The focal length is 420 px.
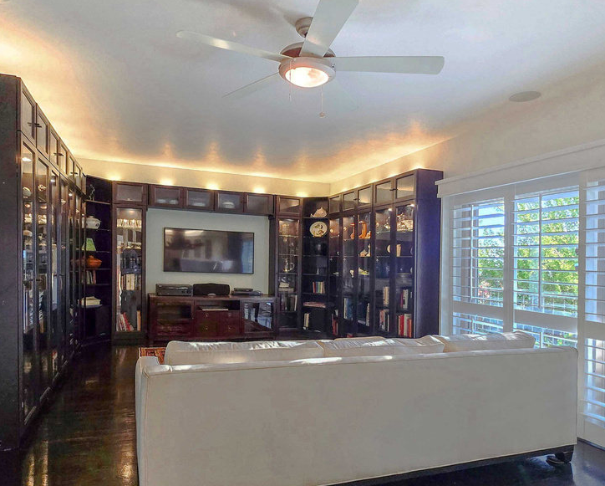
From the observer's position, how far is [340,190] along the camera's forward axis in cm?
725

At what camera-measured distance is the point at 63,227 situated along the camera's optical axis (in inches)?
162

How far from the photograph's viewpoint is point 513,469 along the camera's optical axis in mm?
2493

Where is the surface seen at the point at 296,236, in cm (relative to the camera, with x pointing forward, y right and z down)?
(700, -11, -11)

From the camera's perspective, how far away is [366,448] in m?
2.08

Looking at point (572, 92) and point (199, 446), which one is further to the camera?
point (572, 92)

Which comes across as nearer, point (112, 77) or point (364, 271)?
point (112, 77)

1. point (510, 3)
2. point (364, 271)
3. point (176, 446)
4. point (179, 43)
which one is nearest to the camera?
point (176, 446)

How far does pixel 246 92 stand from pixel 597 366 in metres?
3.08

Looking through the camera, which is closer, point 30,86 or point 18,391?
point 18,391

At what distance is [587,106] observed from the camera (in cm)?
324

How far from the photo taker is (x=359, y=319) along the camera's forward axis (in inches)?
230

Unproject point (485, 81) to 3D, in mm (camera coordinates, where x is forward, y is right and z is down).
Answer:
(3238, 1374, -1210)

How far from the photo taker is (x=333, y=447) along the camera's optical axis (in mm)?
2009

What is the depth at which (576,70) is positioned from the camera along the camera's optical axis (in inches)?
118

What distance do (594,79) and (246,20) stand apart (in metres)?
2.52

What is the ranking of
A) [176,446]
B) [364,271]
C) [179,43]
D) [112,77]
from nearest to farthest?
[176,446] < [179,43] < [112,77] < [364,271]

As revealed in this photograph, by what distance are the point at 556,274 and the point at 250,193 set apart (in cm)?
446

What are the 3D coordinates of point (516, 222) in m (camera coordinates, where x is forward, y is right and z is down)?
(3.72, 1.85, -0.17)

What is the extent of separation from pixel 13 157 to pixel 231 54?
5.04 feet

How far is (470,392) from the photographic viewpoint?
2.31 metres

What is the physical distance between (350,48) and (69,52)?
1.88 metres

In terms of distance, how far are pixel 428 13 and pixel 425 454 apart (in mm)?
2383
